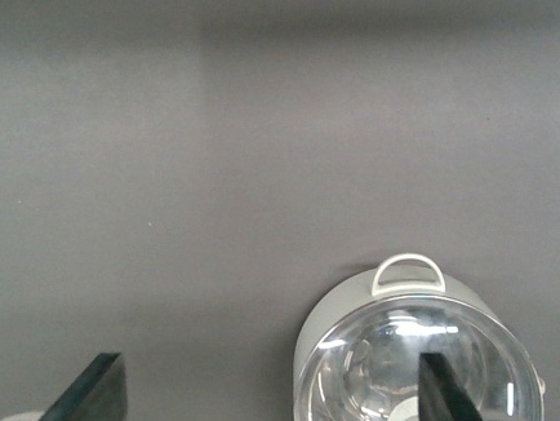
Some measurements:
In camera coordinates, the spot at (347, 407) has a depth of 584 mm.
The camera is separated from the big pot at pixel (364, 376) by 598 mm.
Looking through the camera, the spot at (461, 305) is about 472 mm away.
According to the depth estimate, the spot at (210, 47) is 589 mm from the camera.
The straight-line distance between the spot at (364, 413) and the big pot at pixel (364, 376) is 42 mm.
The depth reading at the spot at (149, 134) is 604 mm.
